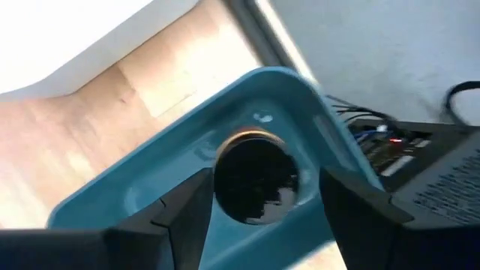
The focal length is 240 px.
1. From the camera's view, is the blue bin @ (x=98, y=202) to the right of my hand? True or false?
False.
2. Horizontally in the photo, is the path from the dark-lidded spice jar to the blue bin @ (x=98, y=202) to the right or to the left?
Left.
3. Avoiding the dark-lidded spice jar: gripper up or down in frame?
Up.
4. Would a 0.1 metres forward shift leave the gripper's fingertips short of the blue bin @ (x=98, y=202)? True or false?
False.
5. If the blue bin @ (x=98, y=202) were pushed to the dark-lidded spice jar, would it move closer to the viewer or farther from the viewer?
Closer.
